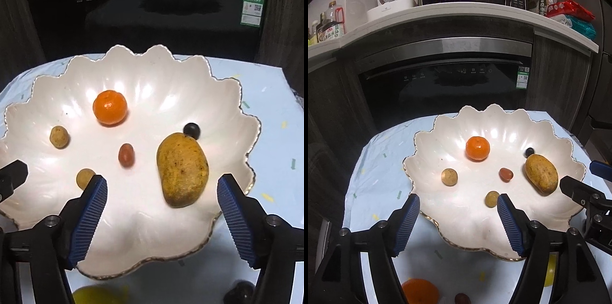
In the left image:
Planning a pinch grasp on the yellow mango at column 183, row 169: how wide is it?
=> 47 millimeters
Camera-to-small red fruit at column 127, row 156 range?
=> 224 millimeters
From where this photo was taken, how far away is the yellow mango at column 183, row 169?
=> 189 millimeters
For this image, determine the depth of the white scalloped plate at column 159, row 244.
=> 150 millimeters
